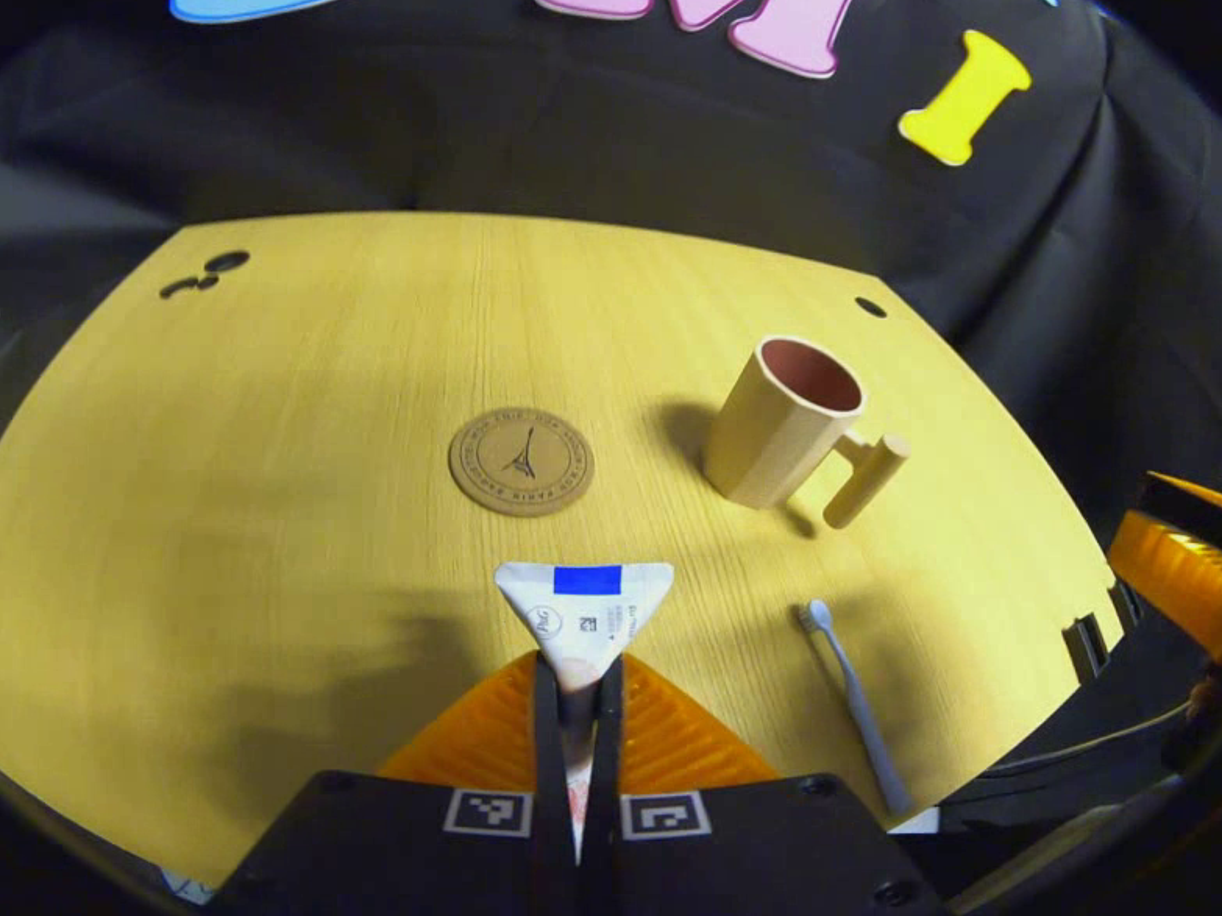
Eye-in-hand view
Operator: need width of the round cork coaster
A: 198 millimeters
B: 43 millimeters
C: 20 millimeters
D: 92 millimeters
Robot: D: 92 millimeters
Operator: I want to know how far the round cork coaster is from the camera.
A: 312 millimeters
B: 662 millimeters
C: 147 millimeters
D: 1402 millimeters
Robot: A: 312 millimeters
